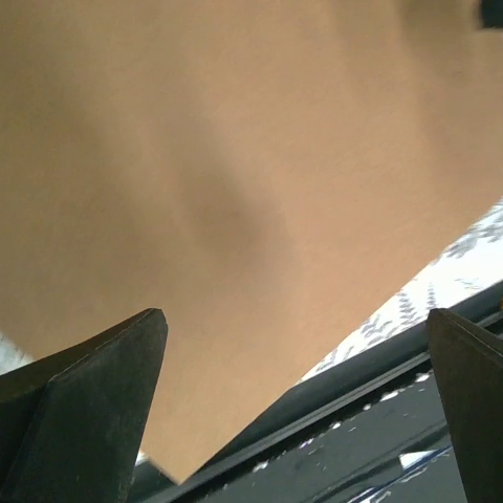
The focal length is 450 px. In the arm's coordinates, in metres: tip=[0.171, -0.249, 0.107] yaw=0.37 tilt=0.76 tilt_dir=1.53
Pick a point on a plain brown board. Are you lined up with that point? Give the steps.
Plain brown board: pixel (218, 161)
Where the gripper would land if lowered straight down: (237, 261)
Offset right in the image ~ -0.008 m
Offset up in the image ~ 0.050 m
Image right, in the arm's axes = (cos(yaw), sin(yaw)) = (cos(0.37), sin(0.37)) = (0.932, 0.362)
Image up, in the arm's axes = (-sin(yaw), cos(yaw)) = (-0.362, 0.932)
Move = offset right * image right + offset up * image up = -0.008 * (0.932, 0.362) + 0.050 * (-0.362, 0.932) = (-0.026, 0.044) m
New position = tip + move = (0.171, -0.249) + (-0.026, 0.044) = (0.145, -0.205) m
Distance to move = sqrt((-0.026)**2 + 0.044**2) = 0.051 m
Lined up (within 0.02 m)? 0.051 >= 0.02, so no
